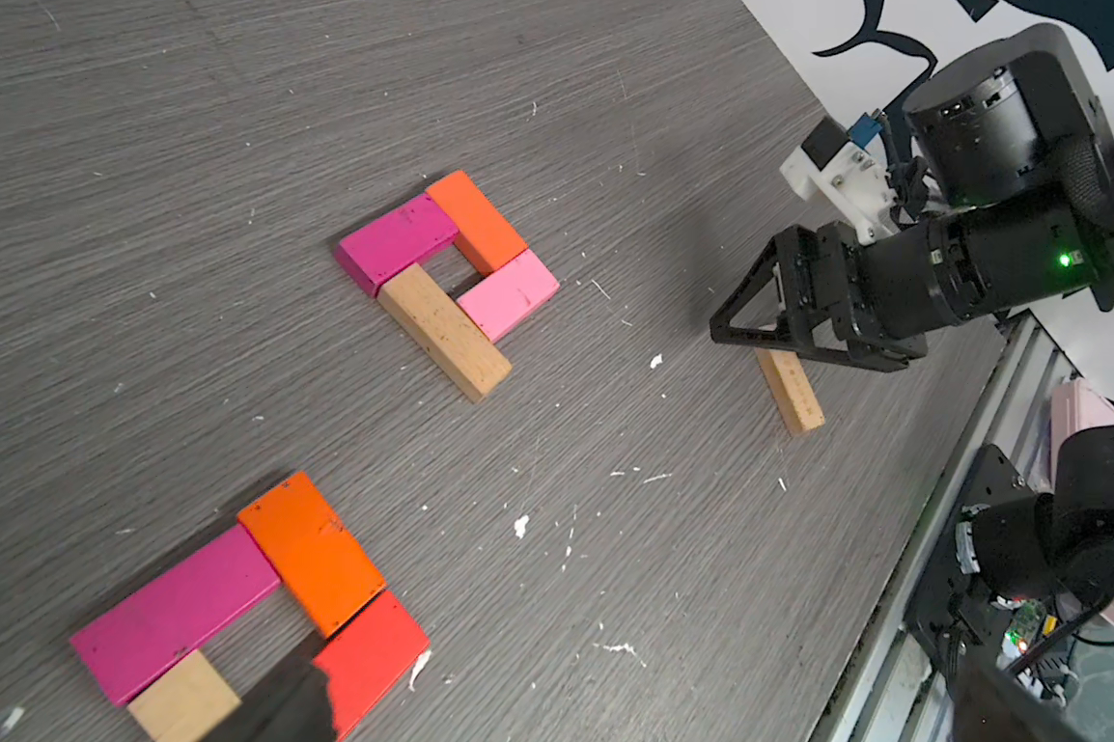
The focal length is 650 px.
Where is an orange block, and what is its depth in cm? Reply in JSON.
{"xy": [315, 555], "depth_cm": 26.9}
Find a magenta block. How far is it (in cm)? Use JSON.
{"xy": [212, 587], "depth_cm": 24.9}
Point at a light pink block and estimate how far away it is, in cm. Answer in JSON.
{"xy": [521, 285], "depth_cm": 37.9}
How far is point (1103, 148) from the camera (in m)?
0.285
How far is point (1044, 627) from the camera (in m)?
0.489
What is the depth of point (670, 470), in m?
0.394
